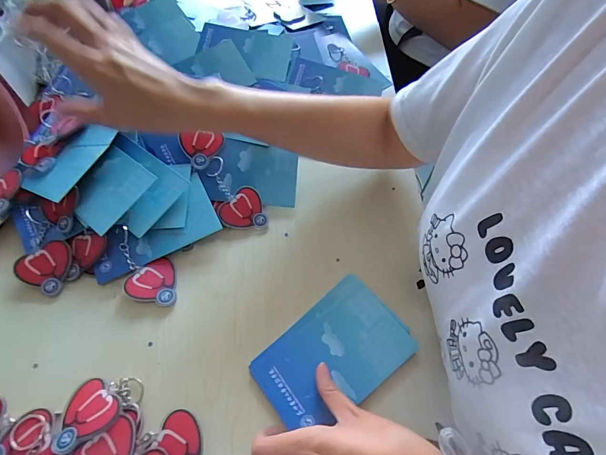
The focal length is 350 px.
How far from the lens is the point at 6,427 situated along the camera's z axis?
29.7 cm

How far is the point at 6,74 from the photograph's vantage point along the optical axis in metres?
0.480

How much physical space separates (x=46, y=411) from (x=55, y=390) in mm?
17

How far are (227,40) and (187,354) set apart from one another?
448mm

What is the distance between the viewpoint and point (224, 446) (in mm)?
296

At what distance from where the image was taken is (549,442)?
7.47 inches

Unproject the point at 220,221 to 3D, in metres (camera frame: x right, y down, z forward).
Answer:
(-0.092, -0.007, 0.394)

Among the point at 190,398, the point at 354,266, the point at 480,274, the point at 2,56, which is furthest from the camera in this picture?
the point at 2,56

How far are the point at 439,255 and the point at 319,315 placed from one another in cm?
13.5

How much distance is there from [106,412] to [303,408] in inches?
6.34

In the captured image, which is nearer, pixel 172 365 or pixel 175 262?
pixel 172 365

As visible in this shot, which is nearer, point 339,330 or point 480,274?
point 480,274

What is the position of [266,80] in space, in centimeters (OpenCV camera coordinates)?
(-5.3, -21.3, 51.1)

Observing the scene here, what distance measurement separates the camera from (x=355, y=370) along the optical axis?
1.066ft

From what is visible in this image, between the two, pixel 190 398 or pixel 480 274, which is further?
pixel 190 398

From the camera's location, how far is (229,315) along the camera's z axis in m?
0.353

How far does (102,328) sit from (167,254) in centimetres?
9.0

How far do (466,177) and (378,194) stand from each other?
187 mm

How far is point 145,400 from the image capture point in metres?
0.311

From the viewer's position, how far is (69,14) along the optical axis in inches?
11.20

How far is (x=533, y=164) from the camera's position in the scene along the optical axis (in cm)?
20.5

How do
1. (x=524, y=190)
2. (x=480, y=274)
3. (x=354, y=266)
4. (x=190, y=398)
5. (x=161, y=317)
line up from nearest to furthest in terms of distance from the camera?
(x=524, y=190), (x=480, y=274), (x=190, y=398), (x=161, y=317), (x=354, y=266)

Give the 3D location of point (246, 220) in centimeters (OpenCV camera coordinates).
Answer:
(-6.4, -0.9, 40.3)
